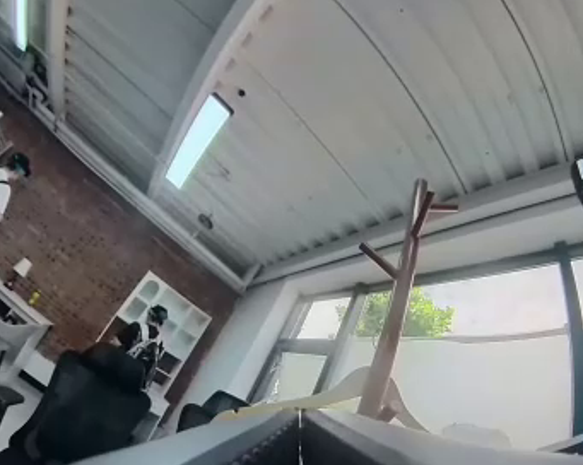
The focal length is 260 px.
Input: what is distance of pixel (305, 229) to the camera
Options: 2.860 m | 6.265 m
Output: 2.860 m
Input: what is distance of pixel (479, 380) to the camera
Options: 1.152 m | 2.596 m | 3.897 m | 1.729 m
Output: 1.152 m
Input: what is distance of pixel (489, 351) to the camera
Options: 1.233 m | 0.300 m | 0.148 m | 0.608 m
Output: 1.233 m
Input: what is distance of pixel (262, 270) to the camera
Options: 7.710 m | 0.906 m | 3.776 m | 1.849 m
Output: 3.776 m
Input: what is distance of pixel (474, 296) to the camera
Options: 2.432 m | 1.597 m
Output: 1.597 m
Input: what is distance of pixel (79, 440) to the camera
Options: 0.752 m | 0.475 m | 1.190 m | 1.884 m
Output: 0.752 m
